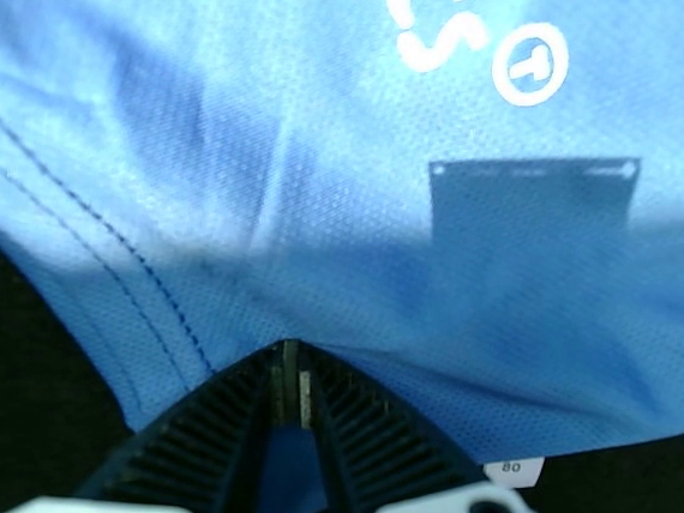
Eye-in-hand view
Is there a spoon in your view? No, there isn't.
depth from camera for the blue shirt near (x=329, y=156) About 11.4 cm.
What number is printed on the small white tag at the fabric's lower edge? 80.
Along the viewing direction, how far away is pixel (x=547, y=130)? About 11.4 cm.
What depth does the camera see pixel (x=498, y=189) at? About 11.7 cm.
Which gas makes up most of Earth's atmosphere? Nitrogen.
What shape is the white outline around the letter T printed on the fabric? A circle.
